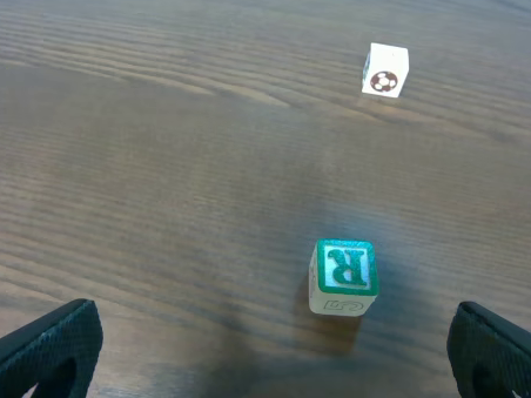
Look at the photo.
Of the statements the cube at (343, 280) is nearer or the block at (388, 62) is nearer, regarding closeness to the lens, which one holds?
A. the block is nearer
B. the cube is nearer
B.
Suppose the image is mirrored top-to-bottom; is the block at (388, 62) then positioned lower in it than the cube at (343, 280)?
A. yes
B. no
A.
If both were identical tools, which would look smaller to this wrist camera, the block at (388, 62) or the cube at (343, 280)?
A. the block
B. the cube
A.
